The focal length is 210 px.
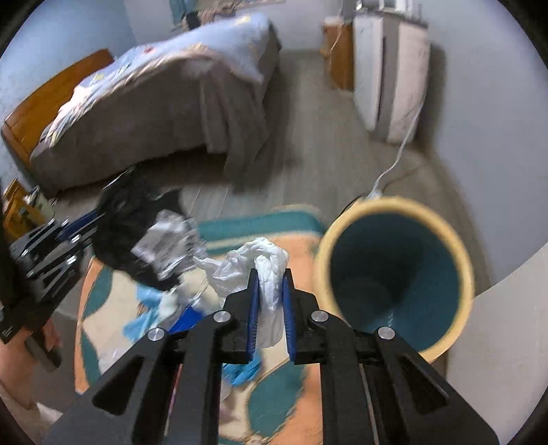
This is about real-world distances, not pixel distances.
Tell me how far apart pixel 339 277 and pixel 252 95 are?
0.705m

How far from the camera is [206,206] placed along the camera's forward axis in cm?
74.0

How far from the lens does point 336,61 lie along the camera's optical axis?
106.0cm

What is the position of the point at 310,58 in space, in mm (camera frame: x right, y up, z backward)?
(451, 1981, -1978)

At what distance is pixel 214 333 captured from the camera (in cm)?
6.9

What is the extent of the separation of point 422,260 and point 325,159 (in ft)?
1.879

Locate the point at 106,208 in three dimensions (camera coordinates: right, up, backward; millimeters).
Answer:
(-172, 15, -169)

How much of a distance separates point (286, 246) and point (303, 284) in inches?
2.63

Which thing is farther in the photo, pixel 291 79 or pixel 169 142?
pixel 291 79

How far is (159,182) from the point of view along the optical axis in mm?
872

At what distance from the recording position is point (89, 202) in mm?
914

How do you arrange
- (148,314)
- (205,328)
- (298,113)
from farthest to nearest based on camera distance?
(298,113) > (148,314) > (205,328)

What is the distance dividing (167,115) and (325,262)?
710 mm

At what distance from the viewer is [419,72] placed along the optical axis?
52.2 centimetres

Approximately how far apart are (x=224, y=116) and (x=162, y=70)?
28.9cm

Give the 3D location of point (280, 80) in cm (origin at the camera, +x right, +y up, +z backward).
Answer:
(5.8, 115.7, -146.6)

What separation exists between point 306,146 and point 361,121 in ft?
1.249

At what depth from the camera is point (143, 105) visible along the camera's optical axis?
1.942 ft

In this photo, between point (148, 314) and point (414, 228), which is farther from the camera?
point (414, 228)

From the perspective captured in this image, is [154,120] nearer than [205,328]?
No

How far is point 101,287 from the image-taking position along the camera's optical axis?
33.2 cm

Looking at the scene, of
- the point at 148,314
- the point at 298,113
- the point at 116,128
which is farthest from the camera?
the point at 298,113

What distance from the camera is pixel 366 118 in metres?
0.845
